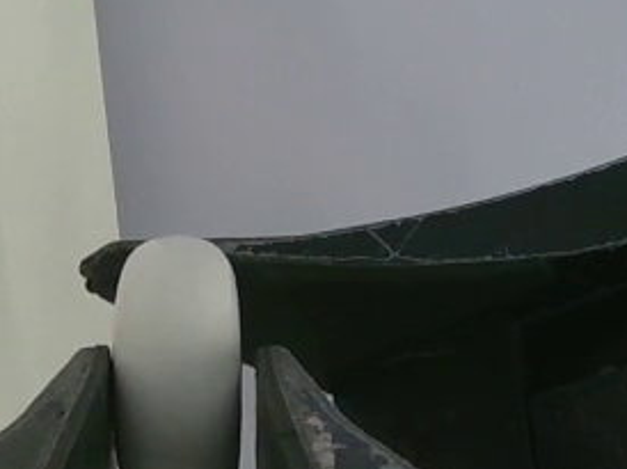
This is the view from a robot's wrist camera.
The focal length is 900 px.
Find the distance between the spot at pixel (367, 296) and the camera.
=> approximately 180 mm
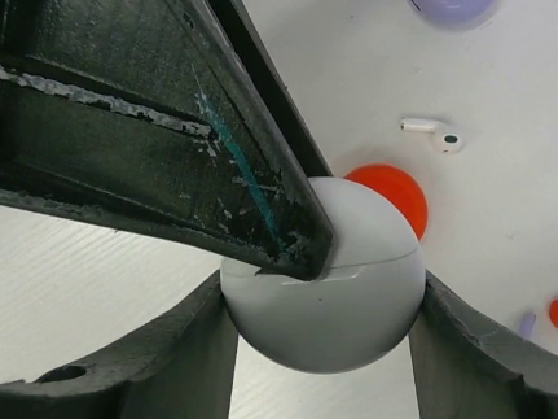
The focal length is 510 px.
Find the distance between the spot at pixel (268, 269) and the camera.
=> approximately 106 mm
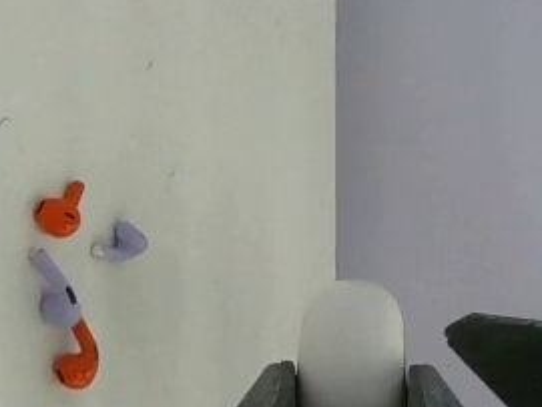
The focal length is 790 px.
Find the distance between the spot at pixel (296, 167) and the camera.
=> approximately 647 mm
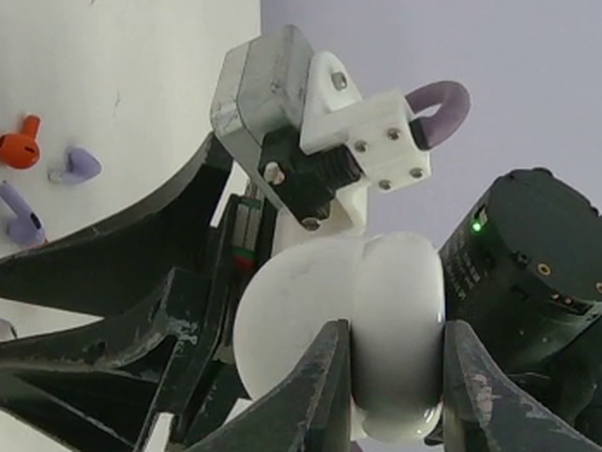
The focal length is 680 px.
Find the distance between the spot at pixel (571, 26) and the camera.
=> approximately 761 mm
